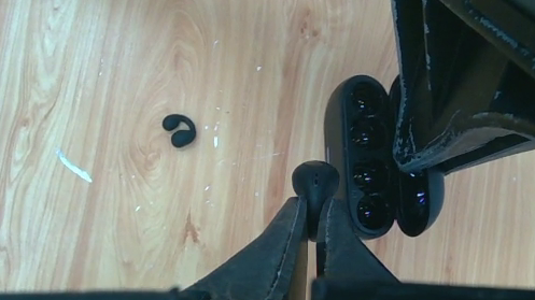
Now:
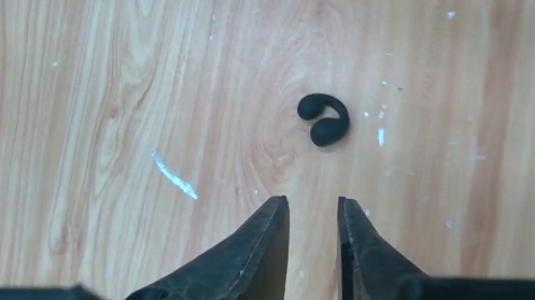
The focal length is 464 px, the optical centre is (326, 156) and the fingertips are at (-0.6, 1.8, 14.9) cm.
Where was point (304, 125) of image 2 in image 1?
[166, 134]
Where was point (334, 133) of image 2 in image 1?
[186, 139]
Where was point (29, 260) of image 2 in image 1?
out of view
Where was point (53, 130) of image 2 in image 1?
out of view
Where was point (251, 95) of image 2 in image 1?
[129, 113]
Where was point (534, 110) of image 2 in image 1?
[306, 127]
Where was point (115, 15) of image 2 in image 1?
[25, 53]
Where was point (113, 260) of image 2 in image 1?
[26, 226]
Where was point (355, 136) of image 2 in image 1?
[199, 141]
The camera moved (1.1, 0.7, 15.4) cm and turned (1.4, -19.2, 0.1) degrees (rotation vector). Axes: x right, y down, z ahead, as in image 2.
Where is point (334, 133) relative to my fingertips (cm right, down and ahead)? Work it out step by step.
Match in image 1: (186, 139)
Lens distortion: small
Corrected for the turn = (186, 139) rotated by (-1.4, 19.2, -0.1) degrees = (346, 151)
Parallax in y = 151 − 133 = 18 px
Pixels from centre = 151 − 156 = -5 px
Depth = (focal length × move down − pixels from centre × move ahead) ÷ parallax = (464 × 0.7 − (-5) × 15.4) ÷ 18 = (324.8 − (-77)) ÷ 18 = 401.8 ÷ 18 = 22.3 cm
Right of the camera = (x − centre x) × depth ÷ focal length = (334 − 326) × 22.3 ÷ 464 = 0.4 cm
Down from the camera = (y − centre y) × depth ÷ focal length = (133 − 156) × 22.3 ÷ 464 = -1.1 cm
Offset = (right, down, depth) − fingertips = (0.4, -1.1, 22.3) − (-0.6, 1.8, 14.9) = (1.0, -2.9, 7.4) cm
Between the fingers? no
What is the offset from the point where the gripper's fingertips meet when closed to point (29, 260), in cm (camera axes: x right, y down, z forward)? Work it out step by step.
Match in image 1: out of view, so can't triangulate
Depth by eye ≈ 23.7 cm
Right of the camera ≈ -15.4 cm
Down from the camera ≈ 5.4 cm
Offset = (right, down, depth) − fingertips = (-15.4, 5.4, 23.7) − (-0.6, 1.8, 14.9) = (-14.8, 3.6, 8.8) cm
Between the fingers? no
